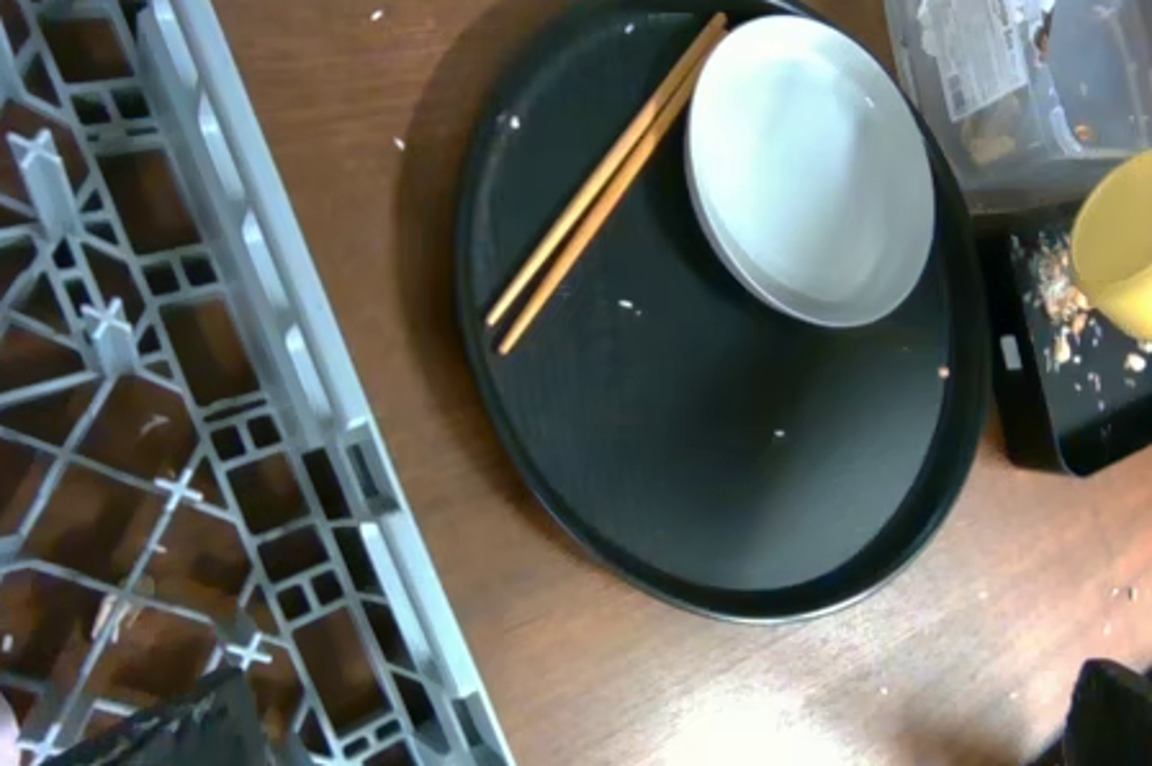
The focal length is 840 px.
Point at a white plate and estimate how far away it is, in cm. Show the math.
Location: (808, 170)
Opposite edges: (810, 19), (810, 320)
Apparent span = 320 - 19 = 301 px
True span ≈ 18.1 cm
Distance from the camera = focal length * true span / apparent span = 840 * 18.1 / 301 = 50.5 cm
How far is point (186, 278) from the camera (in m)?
0.324
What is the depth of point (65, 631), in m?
0.299
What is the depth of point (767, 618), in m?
0.449
